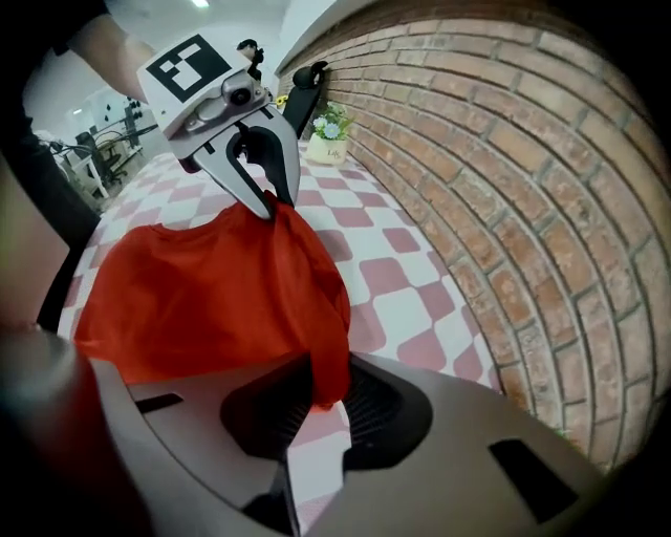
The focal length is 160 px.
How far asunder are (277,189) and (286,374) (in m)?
0.17

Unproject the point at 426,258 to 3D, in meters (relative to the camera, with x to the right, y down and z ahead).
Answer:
(0.201, -0.032, 0.301)

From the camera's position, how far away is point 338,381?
0.298ft

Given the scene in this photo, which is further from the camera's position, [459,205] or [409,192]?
[409,192]

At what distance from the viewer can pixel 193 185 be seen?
0.913 feet

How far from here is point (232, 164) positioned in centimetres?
11.4

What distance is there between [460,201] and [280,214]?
1.100 feet

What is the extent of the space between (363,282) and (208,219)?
11.36 inches

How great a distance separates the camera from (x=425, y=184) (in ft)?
1.02

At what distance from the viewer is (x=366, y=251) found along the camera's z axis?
0.27 meters

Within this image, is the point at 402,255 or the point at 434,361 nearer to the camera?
the point at 434,361

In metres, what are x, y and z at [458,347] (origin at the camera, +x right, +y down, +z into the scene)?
(0.216, 0.124, 0.209)

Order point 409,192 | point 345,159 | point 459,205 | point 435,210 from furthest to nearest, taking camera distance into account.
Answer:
1. point 345,159
2. point 409,192
3. point 435,210
4. point 459,205

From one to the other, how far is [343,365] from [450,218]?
0.35m

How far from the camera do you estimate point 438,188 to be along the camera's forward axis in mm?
283

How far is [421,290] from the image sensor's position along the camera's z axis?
253 mm

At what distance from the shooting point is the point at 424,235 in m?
0.35

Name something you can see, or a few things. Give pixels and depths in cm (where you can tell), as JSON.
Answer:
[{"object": "brick wall", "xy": [503, 179]}, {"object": "cloth", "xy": [320, 358], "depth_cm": 9.7}]
